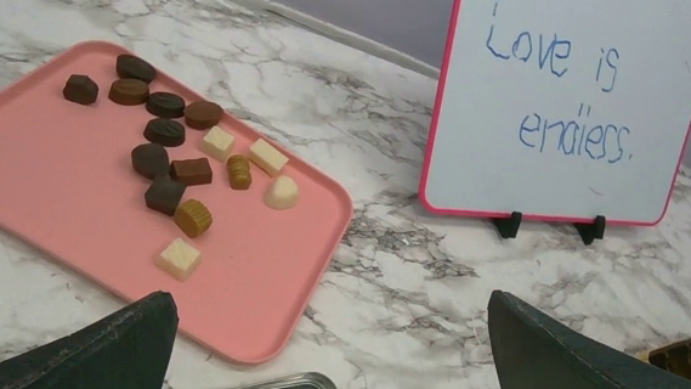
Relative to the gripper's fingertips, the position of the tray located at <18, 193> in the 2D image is higher.
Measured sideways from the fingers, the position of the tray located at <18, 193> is 24.9 centimeters to the left.
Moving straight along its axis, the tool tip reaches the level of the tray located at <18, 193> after 20.2 centimeters.
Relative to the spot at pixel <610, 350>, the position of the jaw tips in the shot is higher.
